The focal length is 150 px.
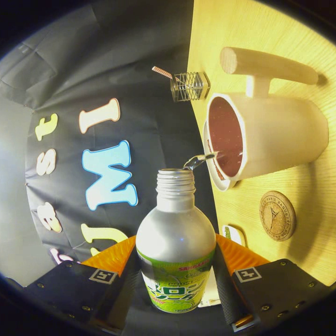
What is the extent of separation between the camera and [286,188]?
0.526 ft

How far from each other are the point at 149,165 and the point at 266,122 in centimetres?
60.0

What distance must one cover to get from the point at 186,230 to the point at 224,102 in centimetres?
11.9

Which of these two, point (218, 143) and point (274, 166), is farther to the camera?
point (218, 143)

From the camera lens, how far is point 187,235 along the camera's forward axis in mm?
92

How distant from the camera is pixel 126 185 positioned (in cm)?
66.6

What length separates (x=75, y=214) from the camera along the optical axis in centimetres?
67.9

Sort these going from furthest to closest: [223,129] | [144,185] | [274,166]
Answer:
[144,185], [223,129], [274,166]

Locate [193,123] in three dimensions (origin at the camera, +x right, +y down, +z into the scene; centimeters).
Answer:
(11.2, -23.6, 66.9)

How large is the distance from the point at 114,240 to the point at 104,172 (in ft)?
1.256

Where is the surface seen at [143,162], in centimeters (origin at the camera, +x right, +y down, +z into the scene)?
(-10.9, -2.8, 67.1)

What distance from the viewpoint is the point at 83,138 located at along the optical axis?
2.359 feet

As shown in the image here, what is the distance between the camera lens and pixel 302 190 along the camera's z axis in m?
0.128

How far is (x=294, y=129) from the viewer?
0.279 ft

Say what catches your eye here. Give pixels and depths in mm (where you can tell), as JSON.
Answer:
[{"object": "round cork coaster", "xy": [277, 215], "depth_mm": 183}, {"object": "white cup", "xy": [274, 138], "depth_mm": 86}, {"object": "silver bottle", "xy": [176, 237], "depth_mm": 90}, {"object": "small wire holder", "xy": [190, 86]}, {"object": "thin clear stream", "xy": [201, 160]}]

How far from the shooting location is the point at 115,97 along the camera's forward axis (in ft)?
2.352

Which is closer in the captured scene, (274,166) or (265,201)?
(274,166)

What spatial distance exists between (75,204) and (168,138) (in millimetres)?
617
